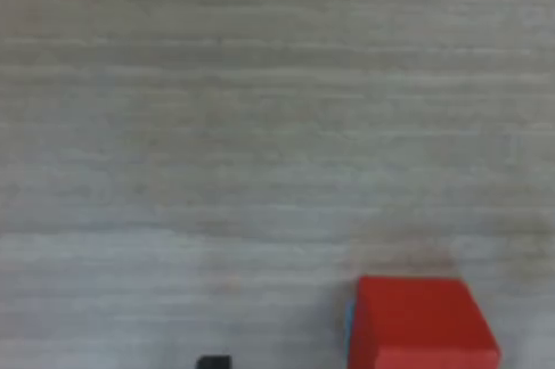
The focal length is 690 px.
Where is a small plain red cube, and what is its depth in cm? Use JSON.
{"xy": [425, 351], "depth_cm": 14.1}
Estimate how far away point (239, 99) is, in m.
0.146
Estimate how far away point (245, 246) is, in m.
0.160
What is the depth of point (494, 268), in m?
0.165
